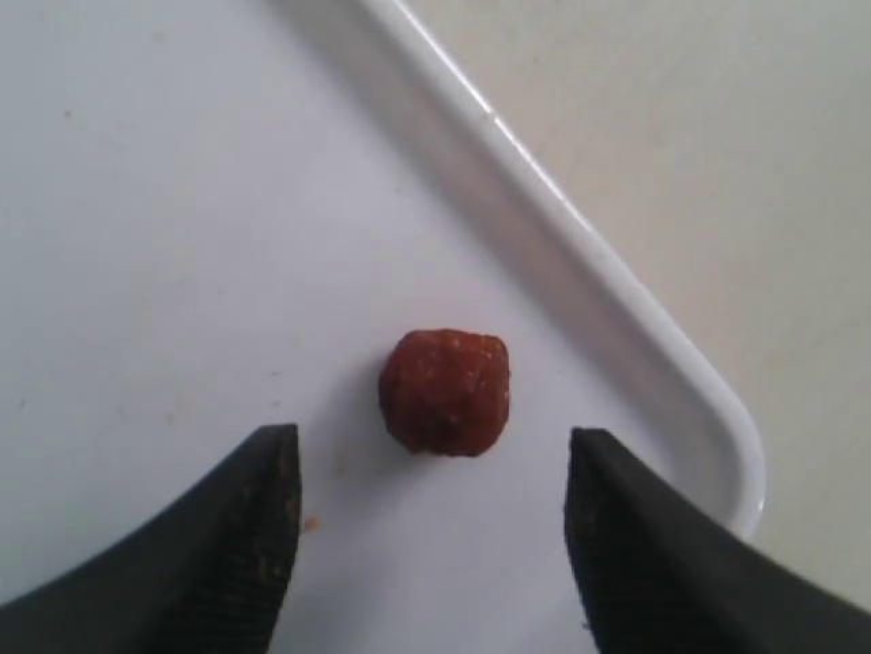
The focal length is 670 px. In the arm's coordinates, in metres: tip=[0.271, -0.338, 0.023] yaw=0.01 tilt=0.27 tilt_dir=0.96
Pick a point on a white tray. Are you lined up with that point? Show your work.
White tray: pixel (255, 190)
Spot straight below the gripper: (432, 450)
Error right in the image ≈ -0.034 m
Error up in the image ≈ 0.050 m
Image right, in the arm's axes = (cos(yaw), sin(yaw)) = (cos(0.01), sin(0.01)) = (1.000, 0.010)
Image up, in the arm's axes = (-sin(yaw), cos(yaw)) = (-0.010, 1.000)
Move = error right · image right + error up · image up = -0.034 · (1.000, 0.010) + 0.050 · (-0.010, 1.000) = (-0.035, 0.050) m
New position = tip + move = (0.271, -0.338) + (-0.035, 0.050) = (0.236, -0.288) m
Distance to move = √((-0.035)² + 0.050²) = 0.061 m
Lined up (within 0.02 m)? 0.061 ≥ 0.02, so no
